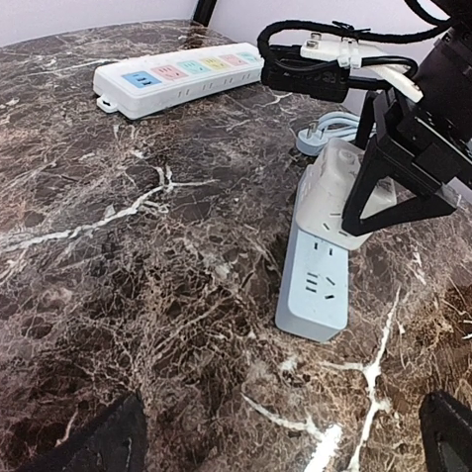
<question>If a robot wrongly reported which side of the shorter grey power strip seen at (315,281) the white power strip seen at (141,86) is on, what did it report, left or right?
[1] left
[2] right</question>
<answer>2</answer>
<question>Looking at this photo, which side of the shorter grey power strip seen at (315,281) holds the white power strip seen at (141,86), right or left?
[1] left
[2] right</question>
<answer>1</answer>
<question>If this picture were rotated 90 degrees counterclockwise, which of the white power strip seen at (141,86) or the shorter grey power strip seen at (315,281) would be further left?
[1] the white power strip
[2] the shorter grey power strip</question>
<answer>1</answer>
